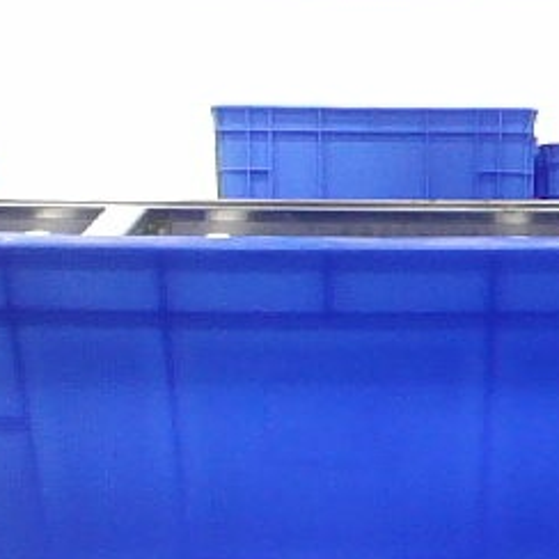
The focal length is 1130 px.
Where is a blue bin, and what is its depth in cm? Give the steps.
Pixel: (276, 152)
Opposite edges: (218, 153), (534, 153)
Size in pixels = 534 - 218 = 316 px
Real size ≈ 42.6 cm
Distance from the camera = focal length * real size / size in pixels = 1130 * 42.6 / 316 = 152.3 cm
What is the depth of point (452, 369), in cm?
49.2
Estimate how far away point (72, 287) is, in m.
0.474
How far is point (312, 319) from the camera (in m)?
0.481
